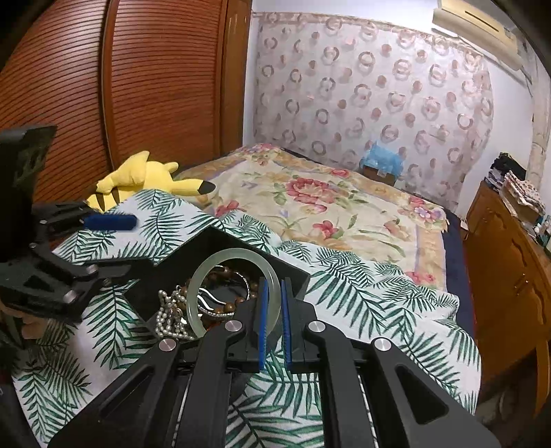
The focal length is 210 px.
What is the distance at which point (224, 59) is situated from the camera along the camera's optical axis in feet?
3.07

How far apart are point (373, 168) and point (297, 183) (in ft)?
3.01

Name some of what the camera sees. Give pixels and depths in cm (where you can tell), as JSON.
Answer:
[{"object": "yellow plush toy", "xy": [138, 176], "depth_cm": 57.5}, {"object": "pearl strand", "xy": [169, 315]}, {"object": "black jewelry box", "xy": [214, 246]}, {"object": "wooden wardrobe", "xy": [138, 86], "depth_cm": 63.0}, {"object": "pale green jade bangle", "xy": [207, 276]}]

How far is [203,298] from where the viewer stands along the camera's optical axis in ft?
0.71

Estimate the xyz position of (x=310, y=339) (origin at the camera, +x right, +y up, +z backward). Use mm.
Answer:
(14, -41, -74)

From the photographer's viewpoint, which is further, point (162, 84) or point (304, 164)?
point (304, 164)

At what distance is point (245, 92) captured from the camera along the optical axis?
1.90 m

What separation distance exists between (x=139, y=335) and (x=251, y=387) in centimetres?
13.0

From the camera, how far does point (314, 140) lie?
1884 millimetres

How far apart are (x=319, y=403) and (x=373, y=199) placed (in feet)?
3.49

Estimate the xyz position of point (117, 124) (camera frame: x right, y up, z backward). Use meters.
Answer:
(-0.678, 0.467, -0.644)

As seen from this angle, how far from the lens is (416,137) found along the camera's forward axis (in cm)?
137.9

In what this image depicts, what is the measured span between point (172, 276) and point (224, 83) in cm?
130.0

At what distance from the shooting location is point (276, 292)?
0.12 meters

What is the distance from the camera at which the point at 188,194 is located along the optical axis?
28.33 inches

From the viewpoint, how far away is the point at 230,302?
0.21 m

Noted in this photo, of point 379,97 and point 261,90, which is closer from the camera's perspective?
point 379,97

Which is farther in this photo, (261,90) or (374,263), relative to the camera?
(261,90)
